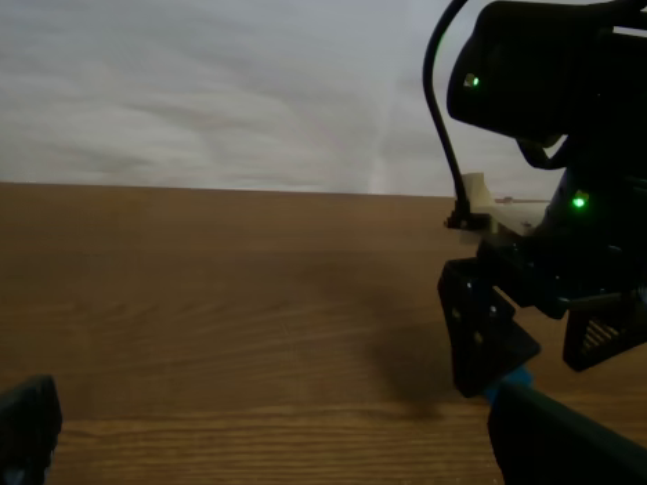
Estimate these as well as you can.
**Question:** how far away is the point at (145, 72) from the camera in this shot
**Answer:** 52.6 centimetres.

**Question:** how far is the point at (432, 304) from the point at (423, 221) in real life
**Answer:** 19.8 centimetres.

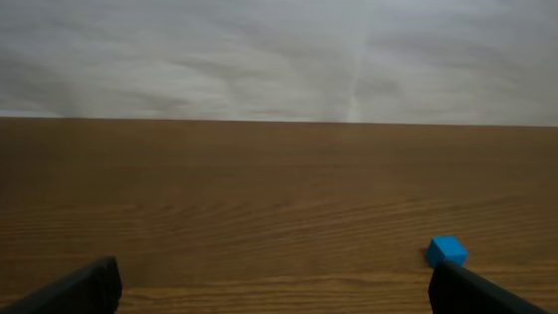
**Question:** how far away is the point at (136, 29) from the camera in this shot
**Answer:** 52.8 centimetres.

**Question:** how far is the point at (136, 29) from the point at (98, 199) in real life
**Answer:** 29.8 centimetres.

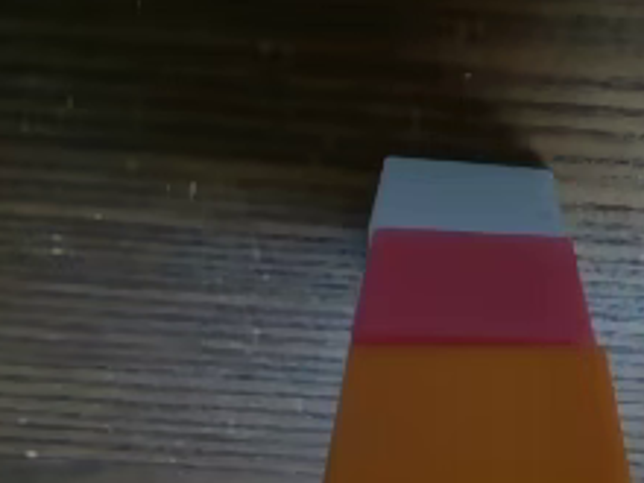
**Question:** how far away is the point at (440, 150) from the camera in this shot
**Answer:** 14.3 centimetres.

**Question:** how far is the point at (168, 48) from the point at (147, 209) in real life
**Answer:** 2.6 centimetres.

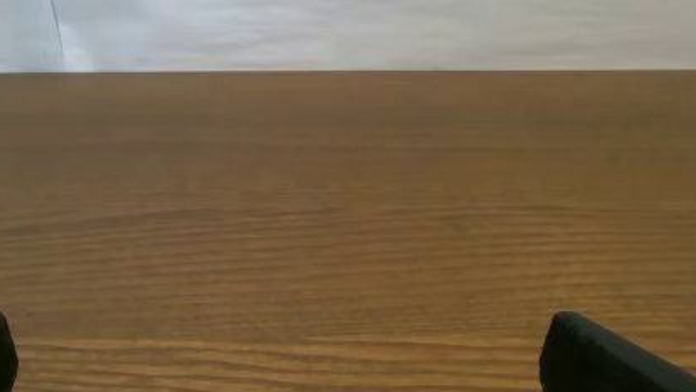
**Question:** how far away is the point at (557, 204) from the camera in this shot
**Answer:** 44.5 centimetres.

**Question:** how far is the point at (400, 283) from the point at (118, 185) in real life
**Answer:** 23.5 centimetres.

